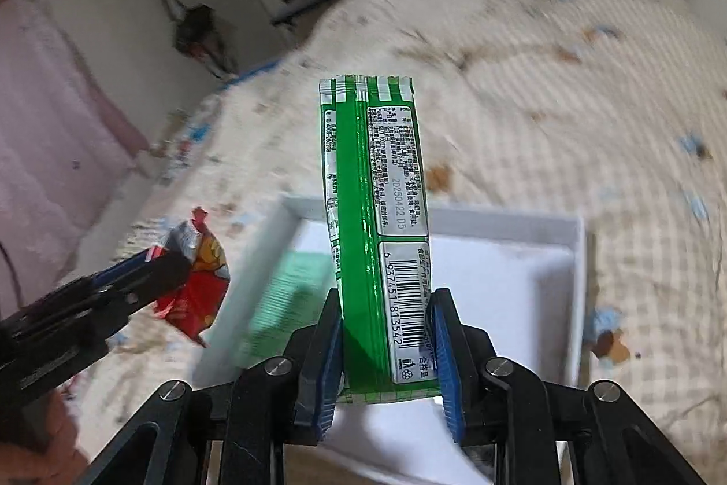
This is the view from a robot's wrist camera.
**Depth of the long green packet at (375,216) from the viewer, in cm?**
12.0 cm

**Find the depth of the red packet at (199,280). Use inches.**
6.6 in

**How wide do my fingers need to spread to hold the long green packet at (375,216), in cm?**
3.4 cm

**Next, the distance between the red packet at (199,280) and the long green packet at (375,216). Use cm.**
11.2 cm

